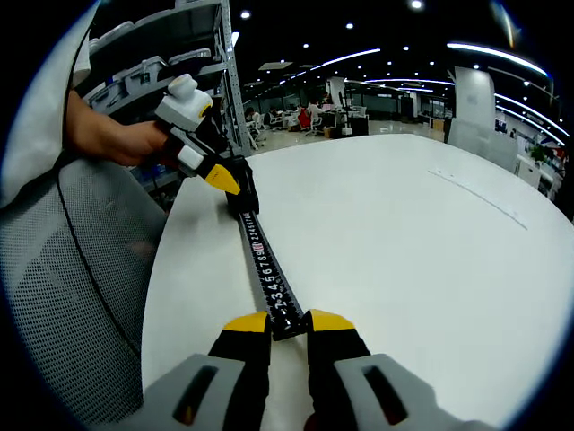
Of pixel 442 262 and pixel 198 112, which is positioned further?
pixel 198 112

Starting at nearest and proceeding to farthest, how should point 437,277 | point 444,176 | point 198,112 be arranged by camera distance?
point 437,277 → point 198,112 → point 444,176

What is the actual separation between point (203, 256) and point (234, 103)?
963 mm

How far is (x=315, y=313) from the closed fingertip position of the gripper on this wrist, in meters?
0.031

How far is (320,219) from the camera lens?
0.253 m

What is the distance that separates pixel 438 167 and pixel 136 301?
2.237 ft

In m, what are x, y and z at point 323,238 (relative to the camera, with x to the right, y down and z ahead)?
(0.038, 0.019, 0.220)

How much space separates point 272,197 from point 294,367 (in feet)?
0.871

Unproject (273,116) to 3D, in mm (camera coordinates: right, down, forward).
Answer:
(-571, -3403, 5428)

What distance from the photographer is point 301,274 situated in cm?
17.9

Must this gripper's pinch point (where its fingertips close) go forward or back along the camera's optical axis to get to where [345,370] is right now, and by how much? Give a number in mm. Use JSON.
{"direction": "back", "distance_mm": 76}

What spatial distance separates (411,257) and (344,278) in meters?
0.080

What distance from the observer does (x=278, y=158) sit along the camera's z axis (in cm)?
54.5

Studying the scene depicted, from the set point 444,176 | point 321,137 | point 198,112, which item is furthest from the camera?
point 321,137

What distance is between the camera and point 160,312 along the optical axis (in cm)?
14.7

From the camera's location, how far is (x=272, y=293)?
0.139 m

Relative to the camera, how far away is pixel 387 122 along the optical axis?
481.5cm

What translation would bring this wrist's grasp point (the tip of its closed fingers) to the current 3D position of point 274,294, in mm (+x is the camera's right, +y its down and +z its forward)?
(-16, -7, 12)

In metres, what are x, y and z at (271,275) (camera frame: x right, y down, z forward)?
(-0.017, 0.047, 0.161)

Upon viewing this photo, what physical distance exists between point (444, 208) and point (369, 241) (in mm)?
168

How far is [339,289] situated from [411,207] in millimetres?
185

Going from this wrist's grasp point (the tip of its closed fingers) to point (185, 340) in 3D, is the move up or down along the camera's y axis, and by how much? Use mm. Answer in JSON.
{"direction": "down", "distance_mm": 42}

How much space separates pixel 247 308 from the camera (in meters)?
0.152

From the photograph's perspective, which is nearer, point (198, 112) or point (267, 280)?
point (267, 280)

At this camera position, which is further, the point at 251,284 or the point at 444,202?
the point at 444,202

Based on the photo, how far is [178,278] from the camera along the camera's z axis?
0.615 ft

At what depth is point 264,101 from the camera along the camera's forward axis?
5.302 metres
